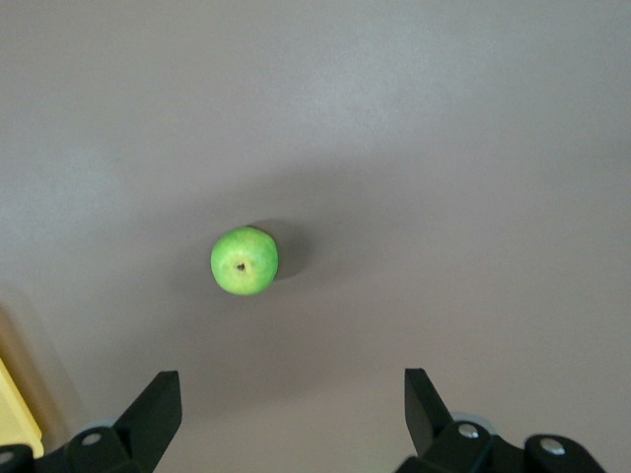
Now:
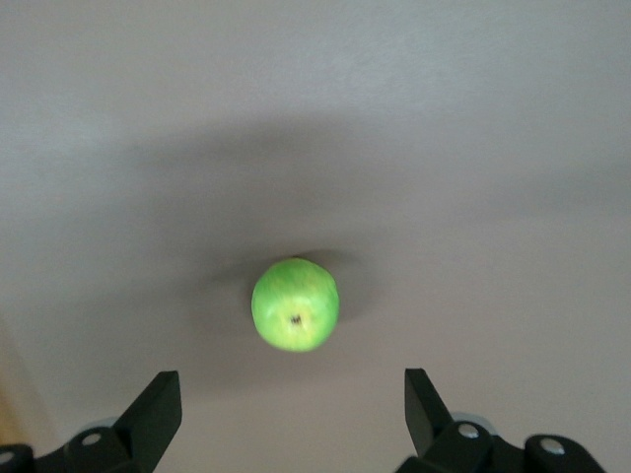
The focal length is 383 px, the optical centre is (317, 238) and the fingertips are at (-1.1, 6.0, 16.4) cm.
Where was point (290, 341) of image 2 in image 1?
[239, 284]
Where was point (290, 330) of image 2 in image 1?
[237, 275]
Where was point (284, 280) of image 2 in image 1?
[230, 239]
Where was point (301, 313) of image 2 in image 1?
[243, 261]
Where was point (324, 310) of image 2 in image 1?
[261, 258]
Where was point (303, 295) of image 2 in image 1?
[243, 248]
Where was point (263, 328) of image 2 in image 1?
[219, 278]
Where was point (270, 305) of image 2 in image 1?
[221, 259]
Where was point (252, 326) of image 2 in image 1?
[215, 281]
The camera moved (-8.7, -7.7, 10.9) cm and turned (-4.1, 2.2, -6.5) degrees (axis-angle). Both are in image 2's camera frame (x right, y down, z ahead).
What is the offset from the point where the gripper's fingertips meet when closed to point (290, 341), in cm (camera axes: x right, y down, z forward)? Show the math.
In image 1: (239, 284)
Lens distortion: small
With the camera's turn undone = (239, 284) rotated by (4.1, -2.2, 6.5) degrees = (221, 247)
Parallax in y = 247 - 341 = -94 px
Pixels from centre = 247 - 238 = 9 px
Depth = (focal length × move down - pixels from centre × move ahead) / parallax = (383 × (-7.7) - 9 × 10.9) / (-94) = (-2949.1 - 98.1) / (-94) = -3047.2 / (-94) = 32.4 cm
Right of the camera = (x - centre x) × depth / focal length = (290 - 317) × 32.4 / 383 = -2.3 cm
Down from the camera = (y - centre y) × depth / focal length = (341 - 238) × 32.4 / 383 = 8.7 cm
From the fingertips = (right, down, depth) - fingertips = (-2.3, 8.7, 32.4) - (-1.1, 6.0, 16.4) = (-1.2, 2.7, 16.0) cm
If I closed now, would that point be between the fingertips? no
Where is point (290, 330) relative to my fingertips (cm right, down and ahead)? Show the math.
In image 1: (237, 275)
Lens distortion: small
With the camera's turn undone = (237, 275) rotated by (4.1, -2.2, 6.5) degrees = (220, 238)
Parallax in y = 238 - 330 = -92 px
Pixels from centre = 238 - 238 = 0 px
Depth = (focal length × move down - pixels from centre × move ahead) / parallax = (383 × (-7.7) - 0 × 10.9) / (-92) = (-2949.1 - 0) / (-92) = -2949.1 / (-92) = 32.1 cm
Right of the camera = (x - centre x) × depth / focal length = (290 - 317) × 32.1 / 383 = -2.3 cm
Down from the camera = (y - centre y) × depth / focal length = (330 - 238) × 32.1 / 383 = 7.7 cm
From the fingertips = (right, down, depth) - fingertips = (-2.3, 7.7, 32.1) - (-1.1, 6.0, 16.4) = (-1.2, 1.7, 15.7) cm
If I closed now, would that point be between the fingertips? no
